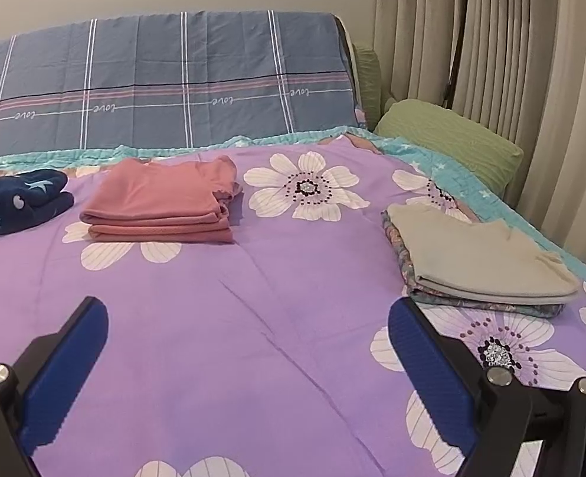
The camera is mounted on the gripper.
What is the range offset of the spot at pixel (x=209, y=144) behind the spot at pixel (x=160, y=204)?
51.2 centimeters
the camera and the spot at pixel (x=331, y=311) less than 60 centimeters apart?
yes
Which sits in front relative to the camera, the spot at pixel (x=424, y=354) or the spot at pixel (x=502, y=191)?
the spot at pixel (x=424, y=354)
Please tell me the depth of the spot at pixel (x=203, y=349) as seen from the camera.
30.7 centimeters
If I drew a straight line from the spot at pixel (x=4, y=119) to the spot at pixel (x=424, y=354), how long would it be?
116.2 centimeters
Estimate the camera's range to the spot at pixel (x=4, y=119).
76.9 centimeters
